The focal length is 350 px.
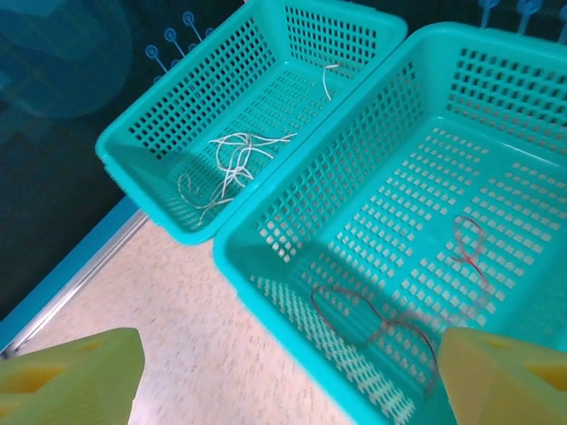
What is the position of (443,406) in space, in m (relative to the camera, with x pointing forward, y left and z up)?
(0.286, -0.132, -0.159)

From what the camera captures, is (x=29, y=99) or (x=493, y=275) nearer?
(x=493, y=275)

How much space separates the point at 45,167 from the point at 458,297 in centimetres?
52.6

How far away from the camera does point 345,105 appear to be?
0.354 meters

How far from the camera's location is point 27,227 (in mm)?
484

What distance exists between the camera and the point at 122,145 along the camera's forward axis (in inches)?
18.62

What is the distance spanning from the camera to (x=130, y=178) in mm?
402

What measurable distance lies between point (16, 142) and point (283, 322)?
0.405 metres

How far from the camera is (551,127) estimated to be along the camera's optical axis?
1.131 feet

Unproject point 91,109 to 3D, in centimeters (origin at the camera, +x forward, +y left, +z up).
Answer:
(46.8, 26.3, 14.6)

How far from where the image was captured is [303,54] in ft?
1.771

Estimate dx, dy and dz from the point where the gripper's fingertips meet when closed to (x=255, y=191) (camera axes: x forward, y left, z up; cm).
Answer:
(24.4, 3.0, 5.8)

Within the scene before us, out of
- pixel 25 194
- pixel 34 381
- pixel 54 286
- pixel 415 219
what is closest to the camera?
pixel 34 381

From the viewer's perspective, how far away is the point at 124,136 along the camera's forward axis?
47.3cm

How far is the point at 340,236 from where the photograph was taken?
40.0 centimetres

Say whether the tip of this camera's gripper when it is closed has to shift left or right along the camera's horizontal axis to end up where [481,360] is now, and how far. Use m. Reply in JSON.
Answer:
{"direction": "right", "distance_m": 0.041}

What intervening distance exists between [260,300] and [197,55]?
0.378m

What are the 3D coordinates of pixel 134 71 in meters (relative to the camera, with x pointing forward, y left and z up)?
(0.483, 0.211, 0.204)

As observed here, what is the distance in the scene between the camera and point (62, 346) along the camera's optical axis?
79 mm

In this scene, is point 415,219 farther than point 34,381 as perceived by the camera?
Yes

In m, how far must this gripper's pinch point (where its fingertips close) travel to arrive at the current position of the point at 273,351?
0.293

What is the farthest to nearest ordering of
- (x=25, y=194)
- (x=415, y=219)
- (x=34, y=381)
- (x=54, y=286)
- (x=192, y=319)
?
(x=54, y=286)
(x=25, y=194)
(x=192, y=319)
(x=415, y=219)
(x=34, y=381)

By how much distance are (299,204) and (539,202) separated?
24.4 cm

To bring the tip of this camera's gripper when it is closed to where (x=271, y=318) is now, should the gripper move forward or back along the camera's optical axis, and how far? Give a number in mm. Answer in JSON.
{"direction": "forward", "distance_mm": 180}

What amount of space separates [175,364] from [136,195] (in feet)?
0.644

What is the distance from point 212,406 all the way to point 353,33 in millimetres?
472

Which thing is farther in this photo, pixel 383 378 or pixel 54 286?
pixel 54 286
